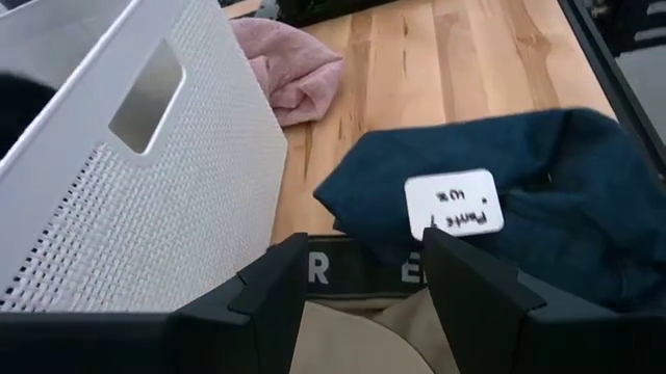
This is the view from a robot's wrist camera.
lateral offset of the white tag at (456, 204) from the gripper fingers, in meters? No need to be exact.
0.06 meters to the right or so.
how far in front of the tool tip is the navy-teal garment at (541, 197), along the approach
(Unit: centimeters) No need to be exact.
Estimated 7 centimeters.
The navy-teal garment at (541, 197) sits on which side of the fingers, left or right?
right
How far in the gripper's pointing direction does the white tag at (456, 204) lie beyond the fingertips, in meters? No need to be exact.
0.08 meters along the approach axis.
